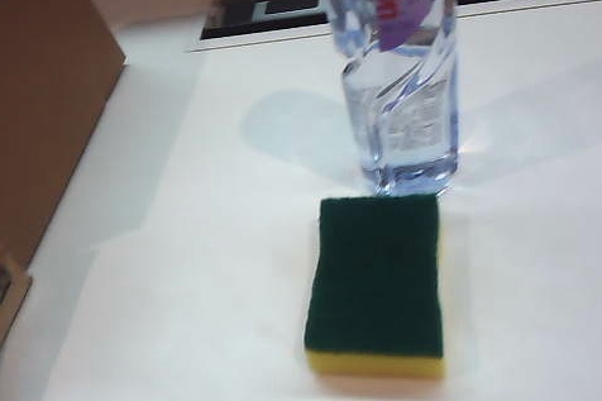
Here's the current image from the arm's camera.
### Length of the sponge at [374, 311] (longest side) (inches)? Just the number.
4.0

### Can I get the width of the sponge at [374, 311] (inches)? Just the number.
2.6

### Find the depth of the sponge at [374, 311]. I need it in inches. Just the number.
11.6

